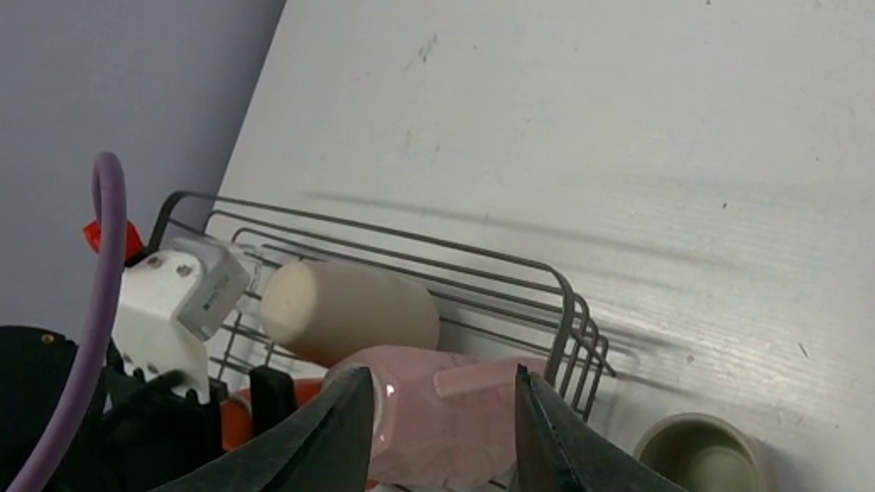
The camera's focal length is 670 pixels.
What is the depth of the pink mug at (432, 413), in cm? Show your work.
Physical span ≈ 7.3 cm
Opposite edges: (426, 485), (438, 351)
Apparent span = √((438 − 426)² + (485 − 351)²) = 135 px
Distance from the camera = focal length × physical span / apparent span = 670 × 7.3 / 135 = 36.2 cm
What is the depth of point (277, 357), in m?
0.60
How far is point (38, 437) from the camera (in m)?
0.23
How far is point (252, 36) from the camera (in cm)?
76.4
